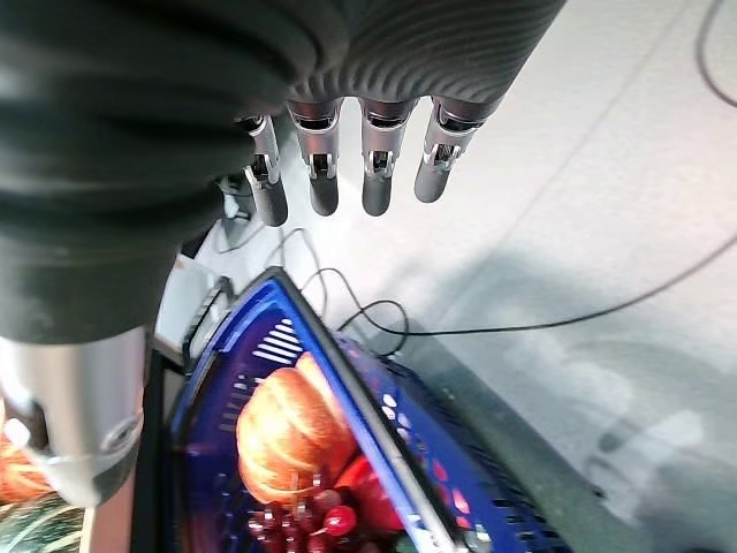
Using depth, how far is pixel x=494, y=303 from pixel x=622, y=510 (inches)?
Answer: About 13 in
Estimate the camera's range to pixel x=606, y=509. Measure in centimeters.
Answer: About 46 cm
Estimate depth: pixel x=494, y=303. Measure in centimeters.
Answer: About 66 cm
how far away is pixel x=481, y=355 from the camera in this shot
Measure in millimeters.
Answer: About 638 mm
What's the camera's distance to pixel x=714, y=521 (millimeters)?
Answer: About 390 mm
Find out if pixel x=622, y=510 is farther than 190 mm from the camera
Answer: Yes
